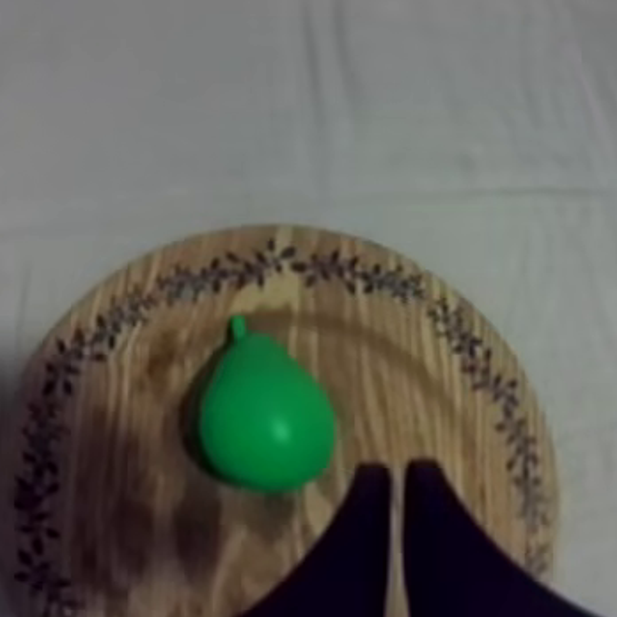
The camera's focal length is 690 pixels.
<question>I need to know which of the board and the pear is farther from the camera.</question>
<answer>the board</answer>
<question>need distance the pear at (x=261, y=421) to the board at (x=399, y=339)
Use inches.</question>
<answer>around 4.3 inches</answer>
<question>Jaw opening for the pear? Use inches.</question>
<answer>around 2.9 inches</answer>
